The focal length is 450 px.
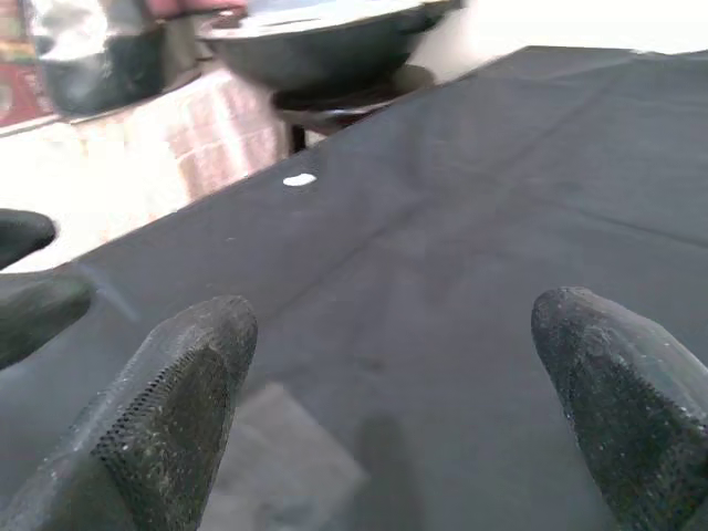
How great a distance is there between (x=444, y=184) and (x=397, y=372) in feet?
0.614

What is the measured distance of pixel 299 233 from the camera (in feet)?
1.029

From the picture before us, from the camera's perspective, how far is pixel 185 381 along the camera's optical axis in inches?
2.67

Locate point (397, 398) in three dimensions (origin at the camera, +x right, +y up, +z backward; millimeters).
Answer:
(18, -57, -189)

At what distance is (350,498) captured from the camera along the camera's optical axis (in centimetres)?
15.7

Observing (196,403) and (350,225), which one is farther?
(350,225)

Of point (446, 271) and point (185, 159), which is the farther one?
point (185, 159)

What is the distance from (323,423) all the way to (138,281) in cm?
17.9

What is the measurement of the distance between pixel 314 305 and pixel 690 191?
0.825 ft

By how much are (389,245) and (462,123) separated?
225 millimetres

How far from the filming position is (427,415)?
18.0cm

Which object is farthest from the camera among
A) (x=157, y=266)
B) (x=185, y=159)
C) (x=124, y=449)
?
(x=185, y=159)

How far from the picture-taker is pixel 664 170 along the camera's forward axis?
312 mm

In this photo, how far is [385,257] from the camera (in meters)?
0.274

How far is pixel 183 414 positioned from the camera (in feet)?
0.220

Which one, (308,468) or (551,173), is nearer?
(308,468)

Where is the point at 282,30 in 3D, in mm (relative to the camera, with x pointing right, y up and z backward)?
(-87, 280, -531)

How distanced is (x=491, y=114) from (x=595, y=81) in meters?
0.143

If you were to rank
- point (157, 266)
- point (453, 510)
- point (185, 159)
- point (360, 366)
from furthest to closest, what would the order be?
point (185, 159), point (157, 266), point (360, 366), point (453, 510)

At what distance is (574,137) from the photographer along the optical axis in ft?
1.248

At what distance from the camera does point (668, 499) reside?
0.062 metres

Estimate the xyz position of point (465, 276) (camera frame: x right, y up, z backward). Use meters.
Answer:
(0.061, -0.007, -0.248)

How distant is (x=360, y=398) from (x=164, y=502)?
13.3 cm
